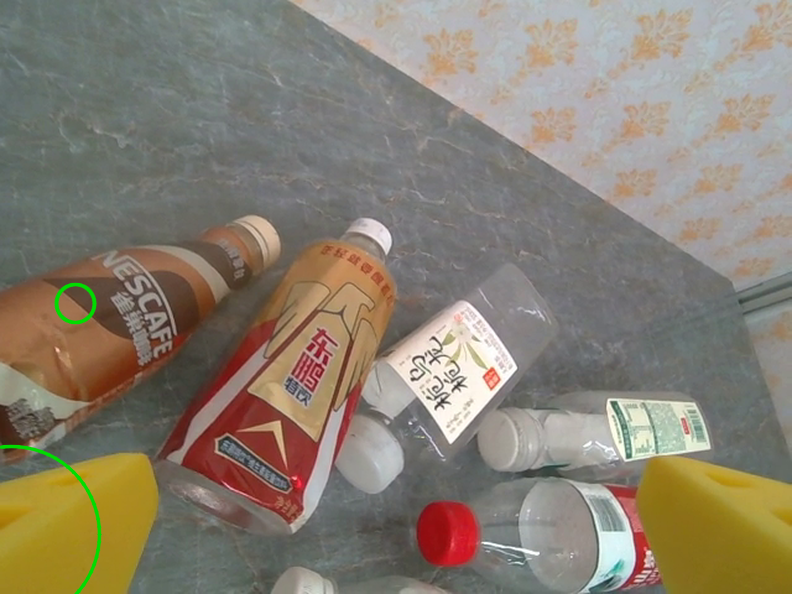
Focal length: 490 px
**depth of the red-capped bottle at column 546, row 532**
27.9 cm

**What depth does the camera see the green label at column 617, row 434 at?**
33.0 cm

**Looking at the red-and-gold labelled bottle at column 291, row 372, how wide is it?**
6.2 cm

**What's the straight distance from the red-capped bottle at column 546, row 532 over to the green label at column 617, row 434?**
9.3 cm

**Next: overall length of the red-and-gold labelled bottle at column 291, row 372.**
18.3 cm

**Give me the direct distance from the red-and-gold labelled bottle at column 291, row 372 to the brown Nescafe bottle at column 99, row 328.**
7.7 cm

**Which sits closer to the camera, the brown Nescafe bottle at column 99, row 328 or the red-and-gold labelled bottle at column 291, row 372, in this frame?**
the brown Nescafe bottle

